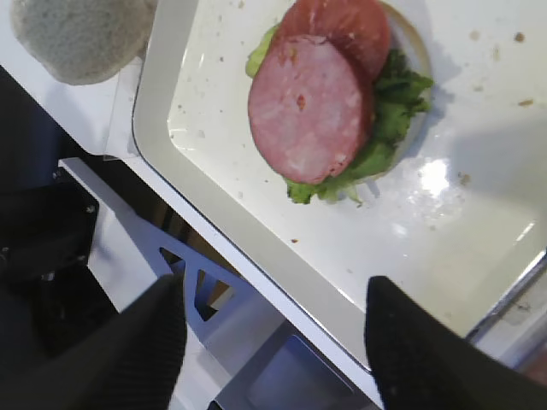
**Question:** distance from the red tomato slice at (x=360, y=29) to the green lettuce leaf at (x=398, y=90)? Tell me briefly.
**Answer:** Looks like 31 millimetres.

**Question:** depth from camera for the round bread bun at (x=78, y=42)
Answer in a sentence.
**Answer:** It's 274 millimetres away.

